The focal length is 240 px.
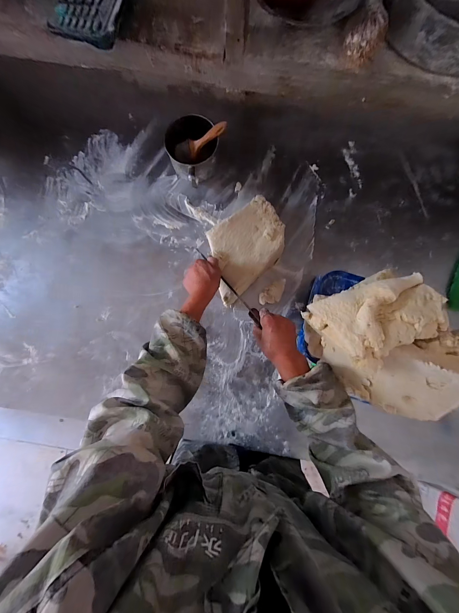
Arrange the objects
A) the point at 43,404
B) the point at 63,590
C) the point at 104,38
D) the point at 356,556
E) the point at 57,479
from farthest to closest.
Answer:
the point at 43,404 → the point at 104,38 → the point at 356,556 → the point at 57,479 → the point at 63,590

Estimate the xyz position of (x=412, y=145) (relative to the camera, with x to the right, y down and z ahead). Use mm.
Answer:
(536, -472, 714)

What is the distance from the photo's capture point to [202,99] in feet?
2.435

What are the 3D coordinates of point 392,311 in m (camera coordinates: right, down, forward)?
(0.276, 0.008, 0.413)

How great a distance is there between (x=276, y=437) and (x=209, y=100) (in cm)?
100.5

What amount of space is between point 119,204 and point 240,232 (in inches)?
15.08

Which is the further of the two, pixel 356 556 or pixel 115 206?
pixel 115 206

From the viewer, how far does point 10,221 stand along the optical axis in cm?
72.7

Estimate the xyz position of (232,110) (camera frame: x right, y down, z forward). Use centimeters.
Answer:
(0.8, -60.0, 74.4)

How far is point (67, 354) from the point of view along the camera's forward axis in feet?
2.252

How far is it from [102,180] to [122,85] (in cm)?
32.1

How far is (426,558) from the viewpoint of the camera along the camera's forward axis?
256 mm

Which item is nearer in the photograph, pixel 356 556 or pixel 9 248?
pixel 356 556

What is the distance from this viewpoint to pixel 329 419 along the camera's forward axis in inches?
15.52

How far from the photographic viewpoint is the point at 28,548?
185mm

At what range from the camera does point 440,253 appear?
679 mm

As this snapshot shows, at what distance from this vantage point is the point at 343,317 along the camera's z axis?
42.3cm

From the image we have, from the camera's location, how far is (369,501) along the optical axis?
0.334m

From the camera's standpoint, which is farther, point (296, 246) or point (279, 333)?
point (296, 246)

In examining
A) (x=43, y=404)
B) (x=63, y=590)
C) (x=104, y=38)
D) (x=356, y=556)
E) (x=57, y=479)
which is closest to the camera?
(x=63, y=590)

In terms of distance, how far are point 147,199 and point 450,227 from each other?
863mm

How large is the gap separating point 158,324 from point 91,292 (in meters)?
0.387

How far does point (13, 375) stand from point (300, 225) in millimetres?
923
